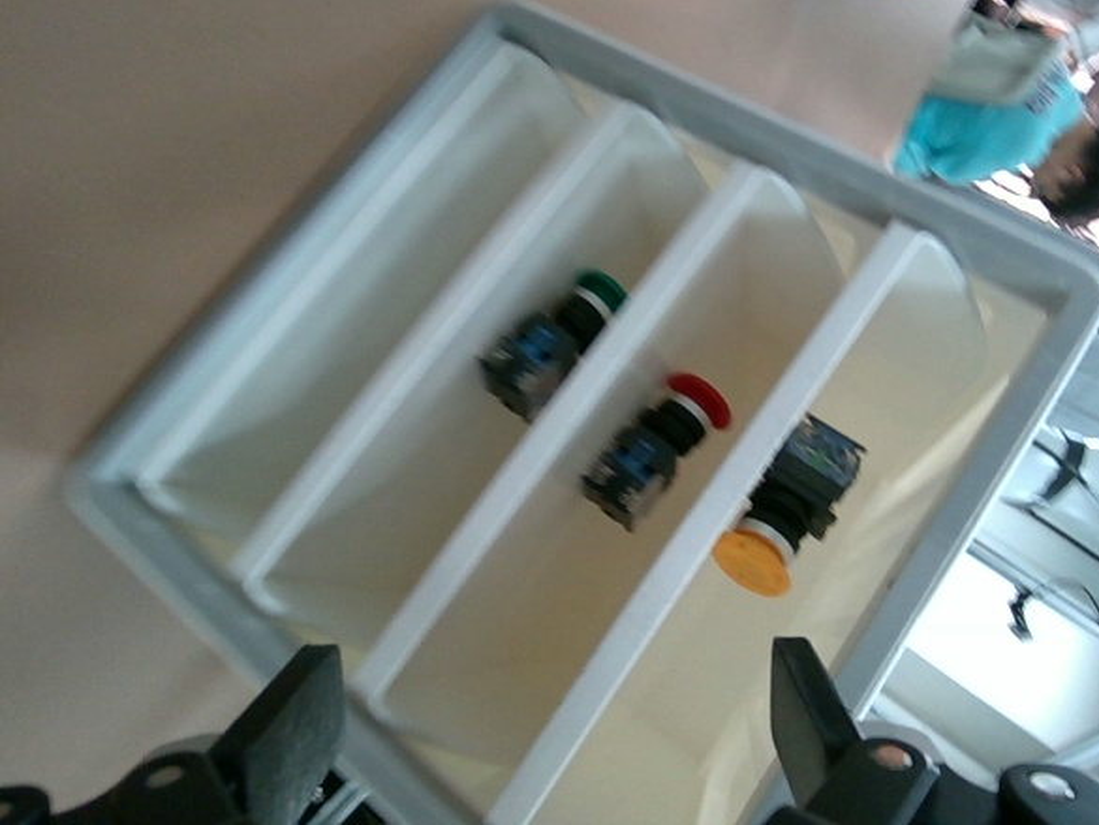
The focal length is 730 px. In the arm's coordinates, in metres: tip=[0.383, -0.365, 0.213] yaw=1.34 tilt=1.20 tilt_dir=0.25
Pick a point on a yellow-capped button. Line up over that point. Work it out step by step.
Yellow-capped button: pixel (776, 527)
Spot straight below the gripper: (39, 204)
Offset right in the picture ≈ 0.106 m
Offset up in the picture ≈ -0.127 m
Picture right, in the arm's axes = (cos(yaw), sin(yaw)) = (cos(1.34), sin(1.34)) = (0.229, 0.973)
Picture up, in the arm's axes = (-sin(yaw), cos(yaw)) = (-0.973, 0.229)
Move = offset right × picture right + offset up × picture up = 0.106 × (0.229, 0.973) + (-0.127) × (-0.973, 0.229) = (0.148, 0.074) m
Goal = tip + move = (0.383, -0.365) + (0.148, 0.074) = (0.531, -0.291) m
Distance to move = √(0.148² + 0.074²) = 0.165 m
Lined up to begin with (within 0.02 m)? 0.165 ≥ 0.02, so no
